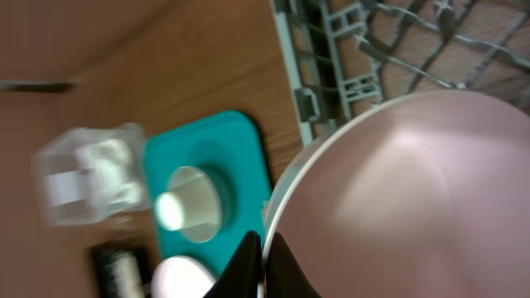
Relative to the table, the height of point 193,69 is 0 in.
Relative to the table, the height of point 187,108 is 0 in.
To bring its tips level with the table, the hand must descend 9 in.
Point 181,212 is 3 in above the table.
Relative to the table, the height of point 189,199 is 3 in.
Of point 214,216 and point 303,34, point 303,34 is higher.
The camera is 12 in above the table.
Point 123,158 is 1 in above the table.
